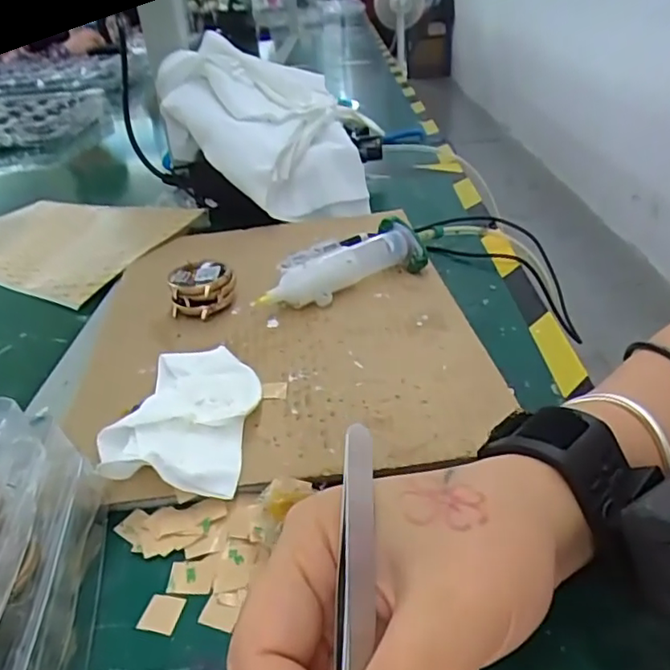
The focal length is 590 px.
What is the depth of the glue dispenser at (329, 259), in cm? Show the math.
Opposite edges: (252, 305), (421, 244)
Physical size ≈ 13.4 cm
Apparent size = sqrt((421 - 252)^2 + (305 - 244)^2) = 180 px
Distance from the camera = focal length * physical size / apparent size = 590 * 13.4 / 180 = 43.9 cm
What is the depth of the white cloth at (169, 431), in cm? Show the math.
Opposite edges: (96, 438), (243, 437)
Physical size ≈ 8.0 cm
Apparent size = sqrt((243 - 96)^2 + (438 - 437)^2) = 147 px
Distance from the camera = focal length * physical size / apparent size = 590 * 8.0 / 147 = 32.1 cm
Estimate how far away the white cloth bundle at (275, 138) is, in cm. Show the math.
Opposite edges: (155, 88), (364, 172)
Physical size ≈ 23.2 cm
Apparent size = sqrt((364 - 155)^2 + (172 - 88)^2) = 225 px
Distance from the camera = focal length * physical size / apparent size = 590 * 23.2 / 225 = 60.8 cm
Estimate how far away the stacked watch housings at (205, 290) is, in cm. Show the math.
Opposite edges: (167, 282), (235, 282)
Physical size ≈ 4.9 cm
Apparent size = 235 - 167 = 68 px
Distance from the camera = focal length * physical size / apparent size = 590 * 4.9 / 68 = 42.5 cm
